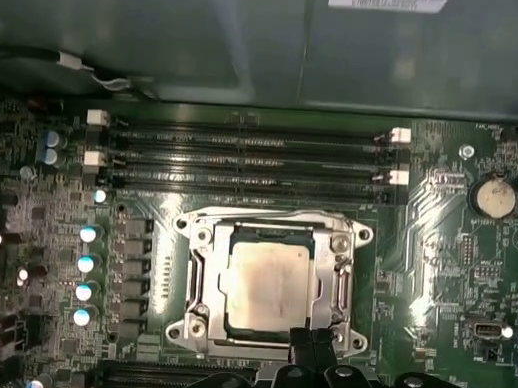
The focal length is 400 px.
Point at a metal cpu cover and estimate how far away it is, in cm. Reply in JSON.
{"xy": [271, 271], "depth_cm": 19.6}
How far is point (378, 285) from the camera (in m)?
0.20
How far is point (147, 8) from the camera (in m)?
0.12
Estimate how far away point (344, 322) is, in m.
0.20
